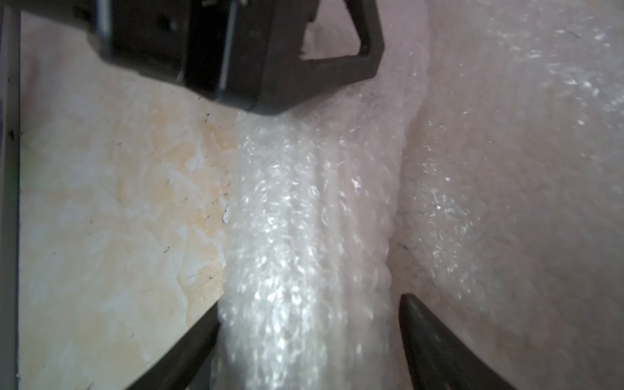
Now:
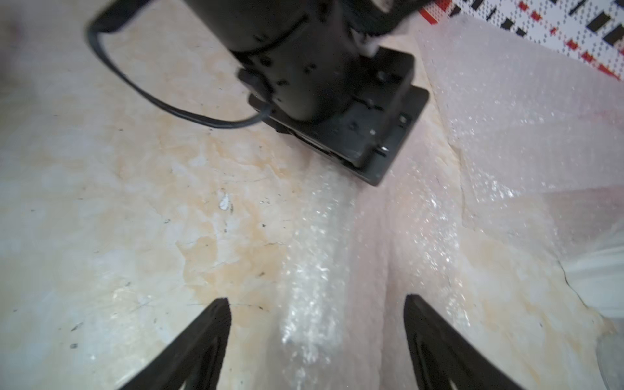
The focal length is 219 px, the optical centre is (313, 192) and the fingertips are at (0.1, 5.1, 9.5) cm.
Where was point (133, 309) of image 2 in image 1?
[137, 368]
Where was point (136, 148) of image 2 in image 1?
[133, 162]
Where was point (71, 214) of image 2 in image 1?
[81, 253]
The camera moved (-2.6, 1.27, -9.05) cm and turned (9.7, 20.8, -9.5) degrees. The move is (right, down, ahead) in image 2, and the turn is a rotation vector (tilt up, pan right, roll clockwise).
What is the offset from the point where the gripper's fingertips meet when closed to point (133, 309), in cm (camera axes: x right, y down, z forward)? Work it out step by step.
In image 1: (137, 368)
Lens distortion: small
With the camera's turn undone = (137, 368) rotated by (-9.7, -20.8, 9.5) degrees = (-224, 530)
Shift in x = -224 - 133 = -357 px
Pixels from centre = -224 - 313 = -537 px
Depth = (focal length * move right - pixels from centre * move ahead) / shift = (219 * (-2.6) - (-537) * (-9.05)) / (-357) = (-569.4 - 4859.85) / (-357) = -5429.25 / (-357) = 15.2 cm
Right of the camera ~ -12.6 cm
Down from the camera ~ 7.7 cm
From the fingertips = (right, down, depth) - fingertips = (-12.6, 7.7, 15.2) - (0.1, 5.1, 9.5) = (-12.7, 2.6, 5.7) cm
Between the fingers? no
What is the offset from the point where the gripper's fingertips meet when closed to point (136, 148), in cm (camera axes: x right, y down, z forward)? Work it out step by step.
In image 1: (133, 162)
Lens distortion: small
With the camera's turn undone = (133, 162) rotated by (-9.7, -20.8, 9.5) degrees = (-48, 141)
Shift in x = -48 - 136 = -184 px
Pixels from centre = -48 - 313 = -361 px
Depth = (focal length * move right - pixels from centre * move ahead) / shift = (219 * (-2.6) - (-361) * (-9.05)) / (-184) = (-569.4 - 3267.05) / (-184) = -3836.45 / (-184) = 20.9 cm
Right of the camera ~ -17.0 cm
Down from the camera ~ -3.9 cm
From the fingertips = (right, down, depth) - fingertips = (-17.0, -3.9, 20.9) - (0.1, 5.1, 9.5) = (-17.1, -9.0, 11.4) cm
Between the fingers? no
